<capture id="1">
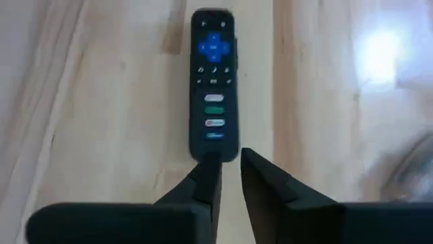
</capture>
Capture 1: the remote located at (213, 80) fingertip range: 9.1 centimetres
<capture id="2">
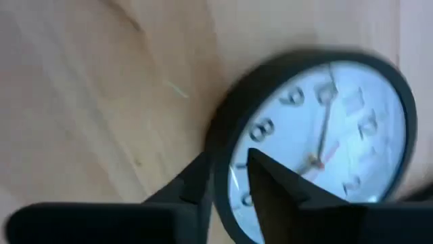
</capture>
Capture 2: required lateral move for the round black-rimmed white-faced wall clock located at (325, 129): Right
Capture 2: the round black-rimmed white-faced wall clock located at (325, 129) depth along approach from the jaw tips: 8.6 centimetres
